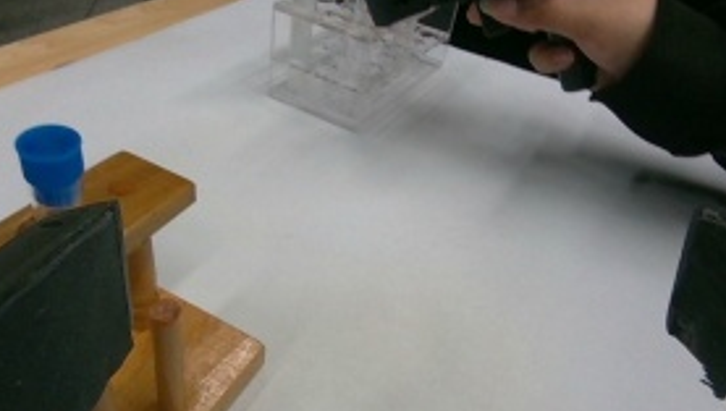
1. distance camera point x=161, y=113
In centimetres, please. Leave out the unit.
39.2
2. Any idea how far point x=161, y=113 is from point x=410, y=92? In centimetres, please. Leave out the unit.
20.1
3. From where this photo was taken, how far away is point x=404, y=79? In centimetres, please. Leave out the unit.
47.0
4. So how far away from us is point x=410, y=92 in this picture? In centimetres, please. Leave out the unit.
47.6
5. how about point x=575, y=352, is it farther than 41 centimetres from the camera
no
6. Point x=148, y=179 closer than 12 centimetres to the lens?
no
